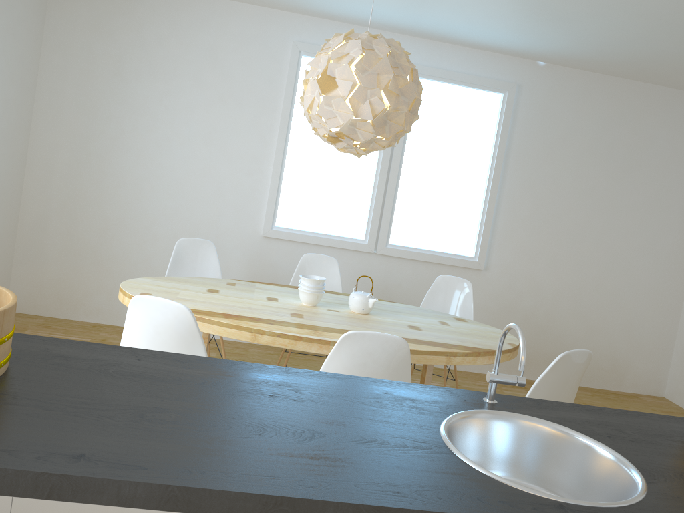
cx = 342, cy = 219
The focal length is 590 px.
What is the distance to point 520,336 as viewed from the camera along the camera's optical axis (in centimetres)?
136

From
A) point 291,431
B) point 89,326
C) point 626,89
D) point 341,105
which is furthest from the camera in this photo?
point 626,89

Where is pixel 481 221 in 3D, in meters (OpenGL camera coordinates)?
(1.18, -0.02, -4.99)

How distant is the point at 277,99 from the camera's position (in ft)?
15.6

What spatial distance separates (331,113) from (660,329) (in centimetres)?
403

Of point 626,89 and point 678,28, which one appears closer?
point 678,28

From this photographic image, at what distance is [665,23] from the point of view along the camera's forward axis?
3.59m

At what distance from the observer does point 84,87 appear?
4592 millimetres

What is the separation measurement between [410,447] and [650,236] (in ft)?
15.8

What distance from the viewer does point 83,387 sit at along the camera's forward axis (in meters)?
1.16

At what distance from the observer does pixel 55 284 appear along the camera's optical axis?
468 cm

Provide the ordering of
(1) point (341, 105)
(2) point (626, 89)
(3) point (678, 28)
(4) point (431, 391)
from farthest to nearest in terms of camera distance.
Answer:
1. (2) point (626, 89)
2. (3) point (678, 28)
3. (1) point (341, 105)
4. (4) point (431, 391)

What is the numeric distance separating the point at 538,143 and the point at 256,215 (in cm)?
245

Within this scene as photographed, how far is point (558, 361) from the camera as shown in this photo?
2.42m

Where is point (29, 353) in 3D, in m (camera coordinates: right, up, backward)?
(-0.68, -0.29, -1.29)

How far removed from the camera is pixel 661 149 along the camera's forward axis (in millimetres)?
5140

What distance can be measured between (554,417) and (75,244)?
13.7 ft

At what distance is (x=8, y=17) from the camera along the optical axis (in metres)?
3.95

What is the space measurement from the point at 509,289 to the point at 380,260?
1163mm

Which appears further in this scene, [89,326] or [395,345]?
[89,326]

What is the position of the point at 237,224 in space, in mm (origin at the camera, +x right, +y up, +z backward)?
(-849, -45, -4800)

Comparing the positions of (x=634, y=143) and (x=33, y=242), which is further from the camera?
(x=634, y=143)

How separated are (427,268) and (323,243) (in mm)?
910
